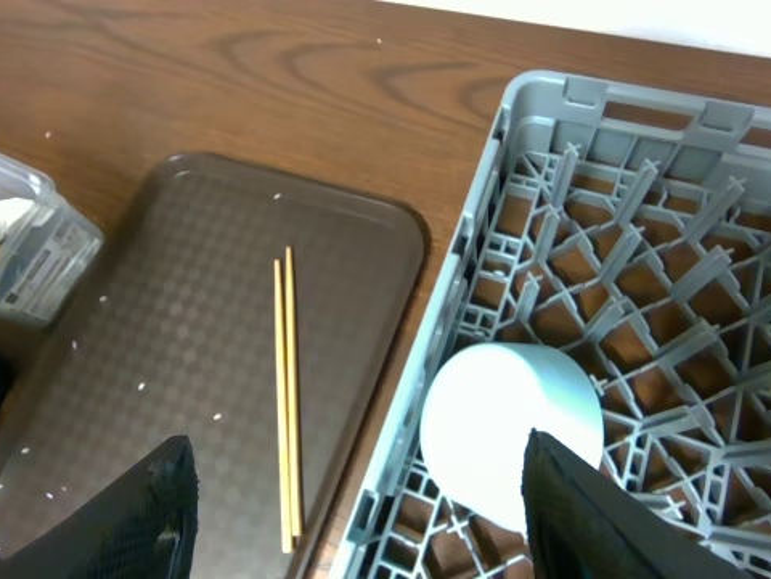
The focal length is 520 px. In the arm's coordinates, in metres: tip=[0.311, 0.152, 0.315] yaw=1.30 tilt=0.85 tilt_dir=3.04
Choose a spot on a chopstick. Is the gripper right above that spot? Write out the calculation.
Chopstick: at (278, 290)
Going straight down, the gripper lands at: (444, 502)
Error right in the picture ≈ -0.139 m
Error up in the picture ≈ 0.176 m
Picture right, in the arm's axes = (cos(yaw), sin(yaw)) = (cos(1.30), sin(1.30)) = (0.267, 0.964)
Picture up, in the arm's axes = (-sin(yaw), cos(yaw)) = (-0.964, 0.267)
Move = error right × picture right + error up × picture up = -0.139 × (0.267, 0.964) + 0.176 × (-0.964, 0.267) = (-0.207, -0.087) m
New position = tip + move = (0.311, 0.152) + (-0.207, -0.087) = (0.104, 0.065) m
Distance to move = √((-0.207)² + (-0.087)²) = 0.225 m
Lined up (within 0.02 m)? 0.225 ≥ 0.02, so no
